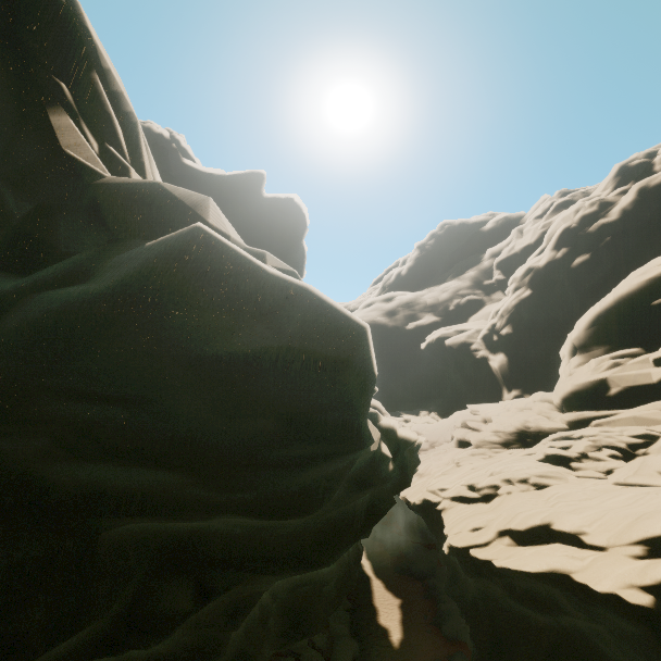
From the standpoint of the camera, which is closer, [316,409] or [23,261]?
[316,409]

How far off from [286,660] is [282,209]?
1450 inches

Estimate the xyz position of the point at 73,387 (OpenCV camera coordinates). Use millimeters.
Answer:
(-1757, 389, 2407)

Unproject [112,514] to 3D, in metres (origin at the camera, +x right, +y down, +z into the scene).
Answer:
(-2.05, 1.73, 3.32)

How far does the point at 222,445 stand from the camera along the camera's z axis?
2793 millimetres

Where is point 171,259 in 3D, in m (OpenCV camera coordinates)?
(-0.97, -0.43, 2.12)

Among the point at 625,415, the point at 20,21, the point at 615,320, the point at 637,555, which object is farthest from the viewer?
the point at 615,320

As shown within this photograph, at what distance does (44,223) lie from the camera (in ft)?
12.1

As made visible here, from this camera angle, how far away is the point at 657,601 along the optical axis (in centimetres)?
639

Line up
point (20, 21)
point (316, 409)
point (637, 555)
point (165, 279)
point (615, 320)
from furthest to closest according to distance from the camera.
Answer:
1. point (615, 320)
2. point (637, 555)
3. point (20, 21)
4. point (316, 409)
5. point (165, 279)

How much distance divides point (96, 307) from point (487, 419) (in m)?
27.5

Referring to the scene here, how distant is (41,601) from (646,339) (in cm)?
2647

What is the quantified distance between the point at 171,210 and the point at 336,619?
28.2 m

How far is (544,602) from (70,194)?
13945mm

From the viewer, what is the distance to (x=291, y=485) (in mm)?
3425

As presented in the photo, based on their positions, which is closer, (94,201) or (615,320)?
(94,201)

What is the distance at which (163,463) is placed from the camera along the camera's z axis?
2.83 meters

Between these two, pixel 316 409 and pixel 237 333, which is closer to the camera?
pixel 237 333

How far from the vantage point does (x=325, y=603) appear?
657 inches

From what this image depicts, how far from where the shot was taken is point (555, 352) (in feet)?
129

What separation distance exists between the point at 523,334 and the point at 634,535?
38.0 meters

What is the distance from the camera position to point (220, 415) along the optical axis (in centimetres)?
254

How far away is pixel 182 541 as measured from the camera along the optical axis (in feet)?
15.7
